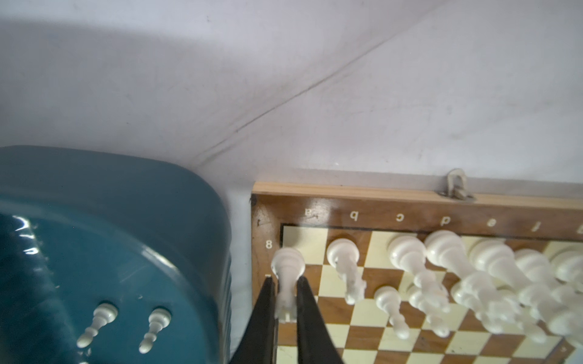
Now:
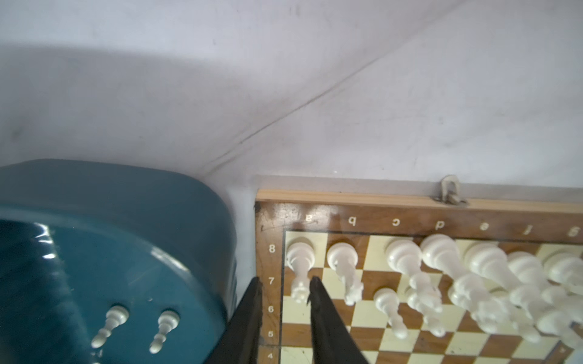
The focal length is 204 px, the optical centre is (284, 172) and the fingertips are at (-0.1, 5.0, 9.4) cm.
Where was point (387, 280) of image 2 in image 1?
[388, 278]
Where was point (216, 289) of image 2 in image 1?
[207, 289]
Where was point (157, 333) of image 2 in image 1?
[147, 332]
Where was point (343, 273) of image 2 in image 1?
[344, 271]
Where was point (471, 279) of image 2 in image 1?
[480, 278]
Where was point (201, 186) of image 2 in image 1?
[194, 177]
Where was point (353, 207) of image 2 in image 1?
[355, 201]
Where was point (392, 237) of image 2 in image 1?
[395, 233]
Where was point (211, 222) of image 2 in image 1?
[203, 216]
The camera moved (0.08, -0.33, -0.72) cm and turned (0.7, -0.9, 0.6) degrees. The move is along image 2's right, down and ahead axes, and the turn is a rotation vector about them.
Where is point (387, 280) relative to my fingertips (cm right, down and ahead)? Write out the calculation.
Same point in image 1: (388, 278)
Lens distortion: small
With the camera's turn undone = (388, 278) rotated by (-0.7, 0.9, -0.6) degrees = (394, 281)
Shift in x = 394 - 387 = 7 px, too small to triangulate
Depth by eye ~ 13.4 cm
Right of the camera ~ 6.8 cm
Down from the camera ~ 6.7 cm
Offset = (right, down, depth) - fingertips = (6.8, 6.7, 13.4) - (-0.1, 5.0, 9.4) = (6.9, 1.7, 4.0) cm
Would closing now pinch that exact spot? no
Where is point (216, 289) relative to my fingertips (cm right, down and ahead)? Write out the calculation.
Same point in image 1: (207, 289)
Lens distortion: small
With the camera's turn undone = (207, 289) rotated by (-0.7, 0.9, -0.6) degrees = (211, 292)
Shift in x = 211 - 216 = -5 px, too small to triangulate
Depth by eye ~ 7.7 cm
Right of the camera ~ -2.6 cm
Down from the camera ~ 4.2 cm
Offset = (right, down, depth) - fingertips = (-2.6, 4.2, 7.7) - (-0.1, 5.0, 9.4) = (-2.5, -0.8, -1.7) cm
Would closing now pinch that exact spot? maybe
